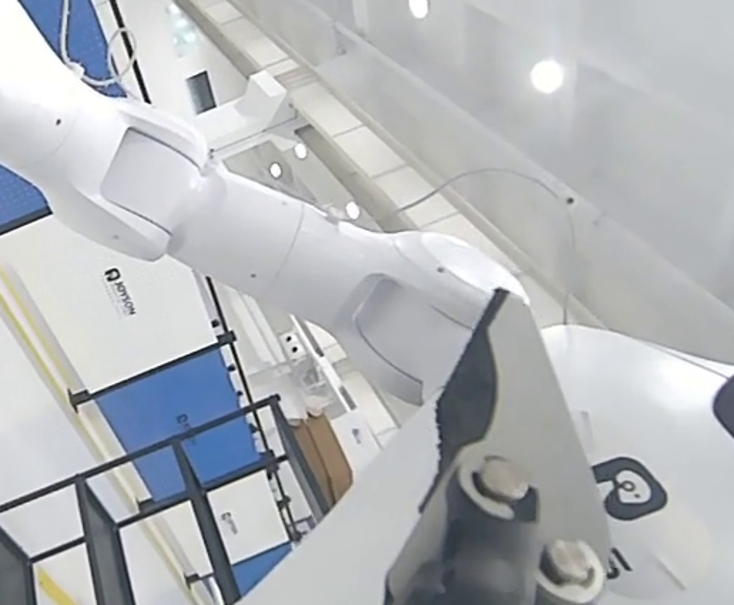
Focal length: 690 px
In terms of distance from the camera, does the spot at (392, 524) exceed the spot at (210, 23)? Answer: No
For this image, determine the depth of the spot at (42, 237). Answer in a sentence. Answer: Relative to the camera, the spot at (42, 237) sits at a depth of 3.25 m.
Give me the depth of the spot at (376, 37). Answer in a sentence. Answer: Looking through the camera, the spot at (376, 37) is about 5.96 m away.
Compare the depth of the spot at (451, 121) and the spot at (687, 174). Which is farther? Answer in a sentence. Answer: Of the spot at (451, 121) and the spot at (687, 174), the one with the larger depth is the spot at (451, 121).
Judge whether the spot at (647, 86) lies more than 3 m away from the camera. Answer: Yes
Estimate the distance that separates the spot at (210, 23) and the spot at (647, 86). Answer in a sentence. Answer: The spot at (210, 23) and the spot at (647, 86) sit about 3.68 m from each other.
